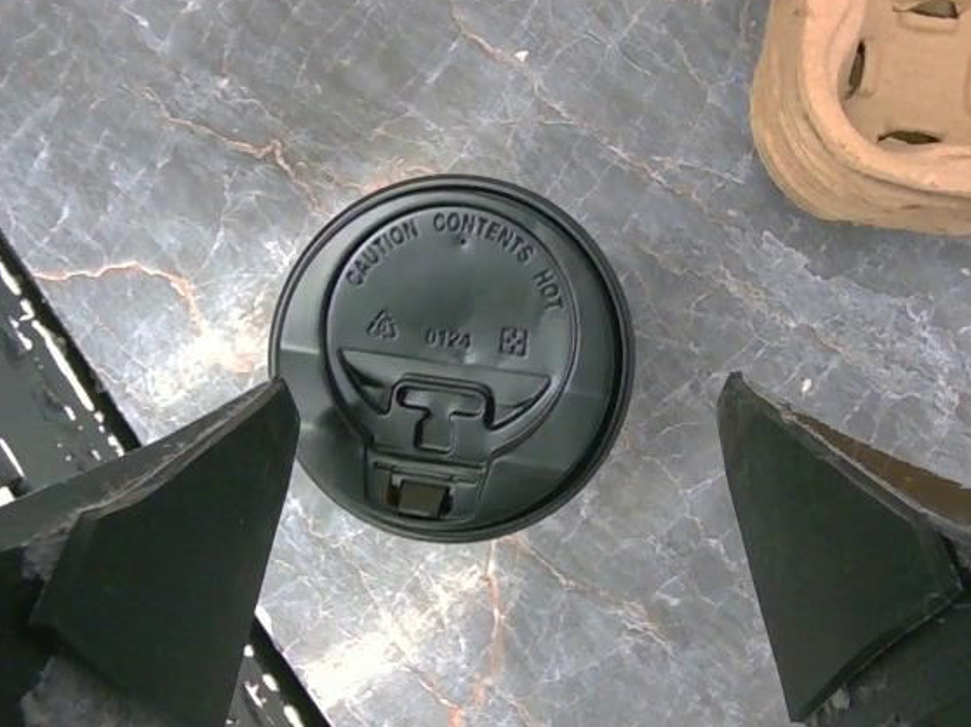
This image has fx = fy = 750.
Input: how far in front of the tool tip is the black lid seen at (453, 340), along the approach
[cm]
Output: around 2.5 cm
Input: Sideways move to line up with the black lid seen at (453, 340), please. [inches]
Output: 0.5 in to the left
